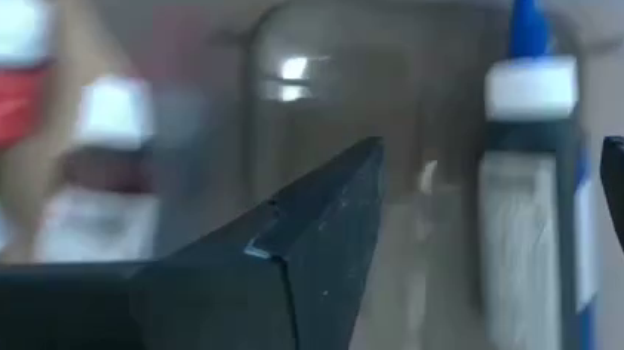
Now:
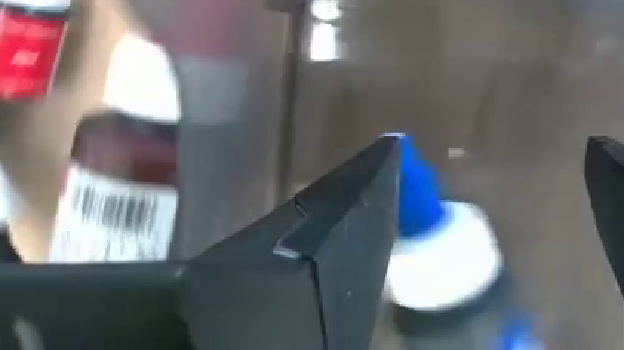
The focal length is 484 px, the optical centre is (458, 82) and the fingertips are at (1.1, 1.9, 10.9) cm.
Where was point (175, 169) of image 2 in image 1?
[148, 189]
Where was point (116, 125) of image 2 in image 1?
[93, 154]
